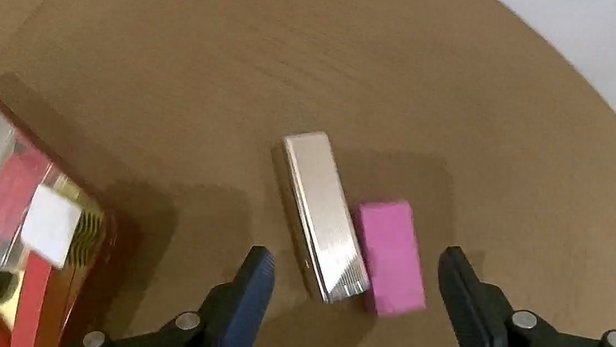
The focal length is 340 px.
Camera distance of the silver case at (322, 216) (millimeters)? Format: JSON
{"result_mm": 154}
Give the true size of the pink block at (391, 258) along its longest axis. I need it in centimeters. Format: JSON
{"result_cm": 5.8}
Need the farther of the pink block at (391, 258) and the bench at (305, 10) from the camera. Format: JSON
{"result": "bench"}
